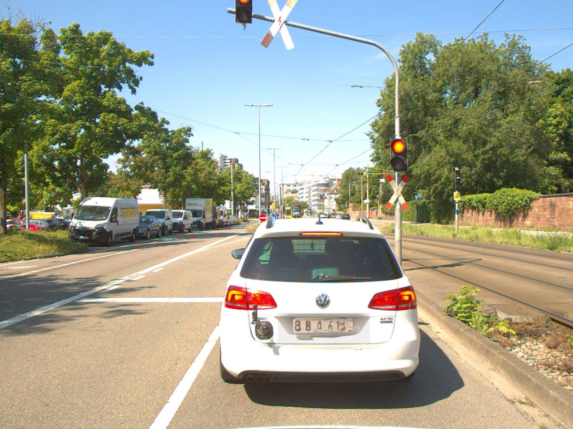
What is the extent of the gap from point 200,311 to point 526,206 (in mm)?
31728

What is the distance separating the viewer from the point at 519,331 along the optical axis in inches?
267

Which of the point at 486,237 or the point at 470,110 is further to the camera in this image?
the point at 470,110

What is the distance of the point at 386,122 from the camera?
57487 millimetres

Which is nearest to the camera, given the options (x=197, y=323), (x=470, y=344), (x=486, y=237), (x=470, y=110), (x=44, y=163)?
(x=470, y=344)

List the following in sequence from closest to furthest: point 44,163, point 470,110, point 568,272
point 568,272
point 44,163
point 470,110

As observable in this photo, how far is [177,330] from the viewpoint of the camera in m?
7.55

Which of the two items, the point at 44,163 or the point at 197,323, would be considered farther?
the point at 44,163

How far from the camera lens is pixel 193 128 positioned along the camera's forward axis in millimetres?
56984

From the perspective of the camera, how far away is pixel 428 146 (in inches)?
2156

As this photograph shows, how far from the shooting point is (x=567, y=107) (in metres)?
76.6

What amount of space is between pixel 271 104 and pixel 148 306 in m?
40.5

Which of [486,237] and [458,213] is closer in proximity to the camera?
[486,237]

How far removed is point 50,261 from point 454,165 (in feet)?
127

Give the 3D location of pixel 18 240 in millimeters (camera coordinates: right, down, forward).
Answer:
(-11175, 1030, 24623)

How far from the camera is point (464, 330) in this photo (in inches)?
273

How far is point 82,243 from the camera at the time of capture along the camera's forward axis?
105 ft

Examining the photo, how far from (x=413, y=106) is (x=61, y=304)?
4830cm

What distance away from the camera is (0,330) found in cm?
761

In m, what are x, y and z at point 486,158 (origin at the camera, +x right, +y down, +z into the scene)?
(17.46, -4.66, 49.90)

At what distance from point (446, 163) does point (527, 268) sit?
39.4 meters

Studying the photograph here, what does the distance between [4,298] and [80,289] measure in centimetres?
142

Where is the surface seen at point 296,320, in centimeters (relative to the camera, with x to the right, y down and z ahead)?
(8, 77, 443)
